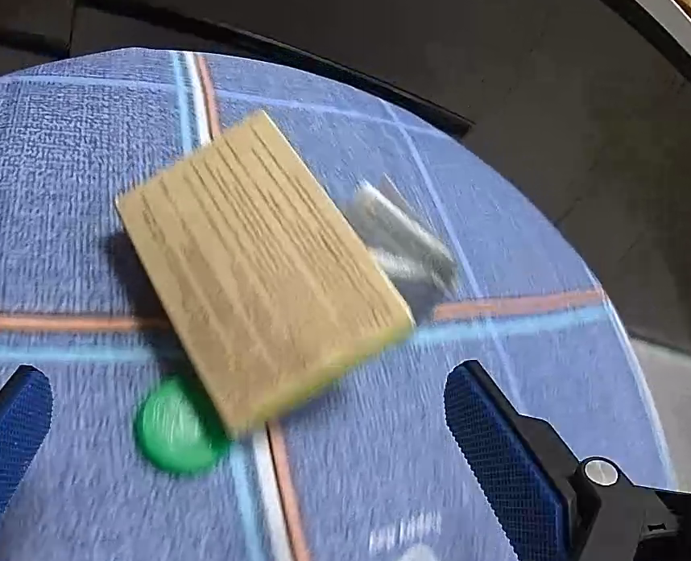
camera to the surface at column 375, row 180 longer than camera to the surface at column 253, row 241?
Answer:
yes
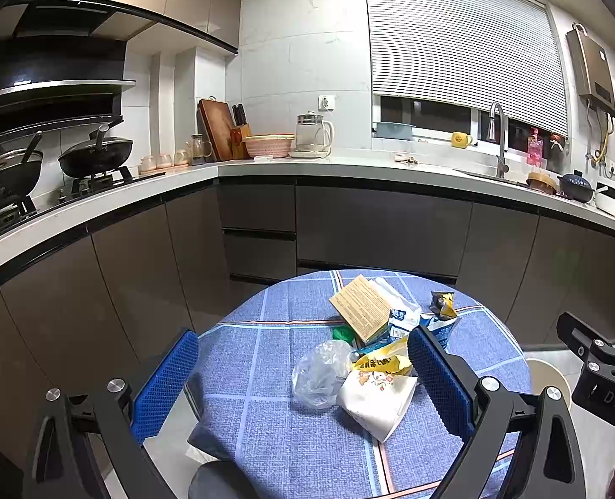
camera to the surface at column 413, row 211 longer than camera to the surface at column 269, row 68?
Answer:
no
